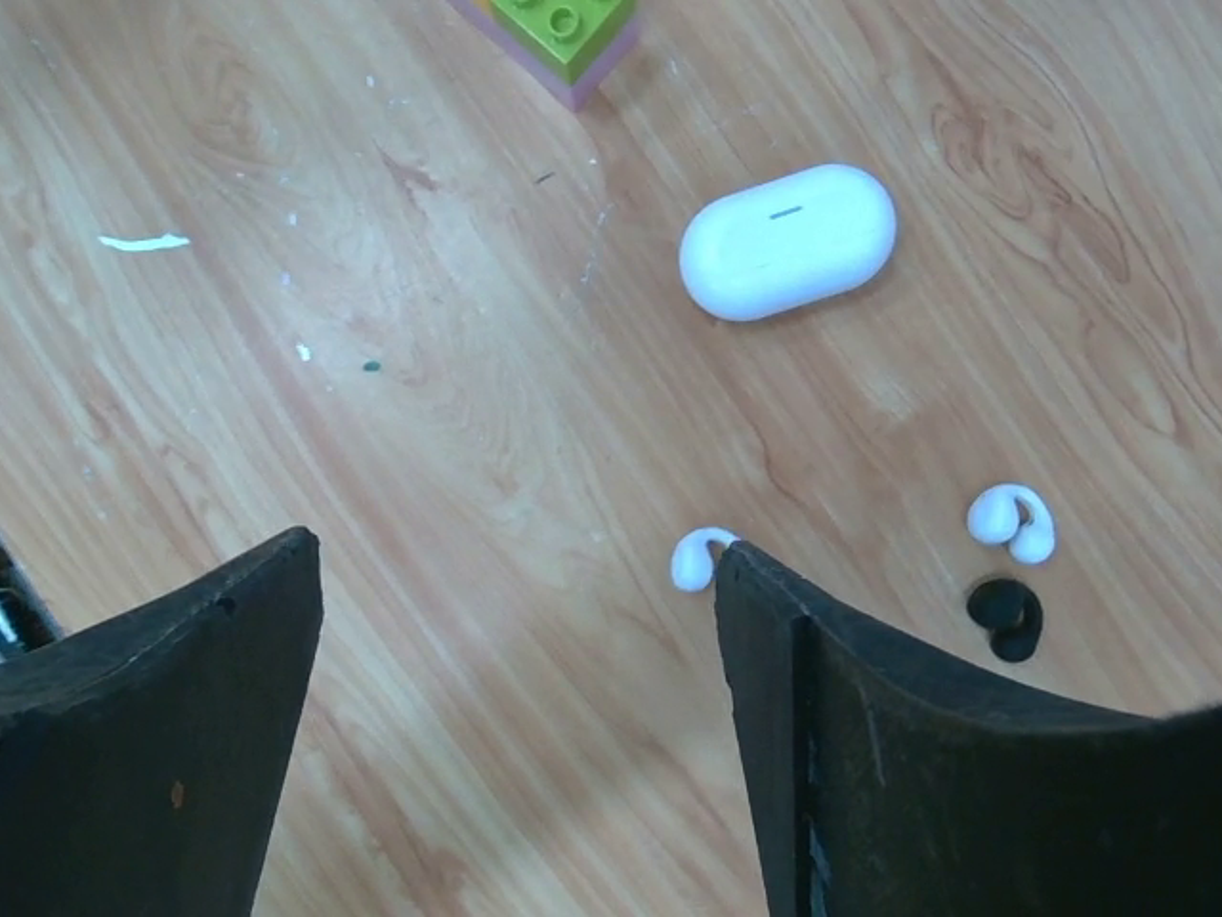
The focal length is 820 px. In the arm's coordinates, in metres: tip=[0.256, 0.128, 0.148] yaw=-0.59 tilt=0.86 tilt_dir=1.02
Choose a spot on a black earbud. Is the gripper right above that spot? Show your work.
Black earbud: at (1005, 618)
Going straight down, the gripper lands at: (556, 498)
Offset right in the image ≈ 0.144 m
Offset up in the image ≈ -0.037 m
Image right, in the arm's axes = (cos(yaw), sin(yaw)) = (cos(-0.59), sin(-0.59)) = (0.831, -0.556)
Image up, in the arm's axes = (-sin(yaw), cos(yaw)) = (0.556, 0.831)
Move = offset right × image right + offset up × image up = 0.144 × (0.831, -0.556) + (-0.037) × (0.556, 0.831) = (0.099, -0.111) m
New position = tip + move = (0.256, 0.128) + (0.099, -0.111) = (0.355, 0.017) m
Length of the move = √(0.099² + (-0.111)²) = 0.149 m
Lined up (within 0.02 m)? 0.149 ≥ 0.02, so no
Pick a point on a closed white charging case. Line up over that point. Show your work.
Closed white charging case: at (787, 239)
Going straight down, the gripper lands at: (556, 498)
Offset right in the image ≈ 0.072 m
Offset up in the image ≈ 0.081 m
Image right, in the arm's axes = (cos(yaw), sin(yaw)) = (cos(-0.59), sin(-0.59)) = (0.831, -0.556)
Image up, in the arm's axes = (-sin(yaw), cos(yaw)) = (0.556, 0.831)
Move = offset right × image right + offset up × image up = 0.072 × (0.831, -0.556) + 0.081 × (0.556, 0.831) = (0.105, 0.027) m
New position = tip + move = (0.256, 0.128) + (0.105, 0.027) = (0.361, 0.155) m
Length of the move = √(0.105² + 0.027²) = 0.108 m
Lined up to begin with (within 0.02 m)? 0.108 ≥ 0.02, so no
